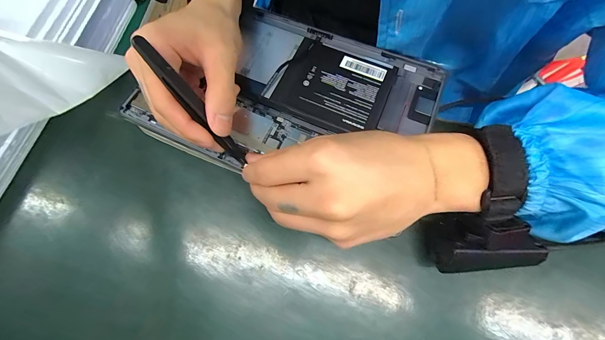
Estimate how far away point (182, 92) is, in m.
0.20
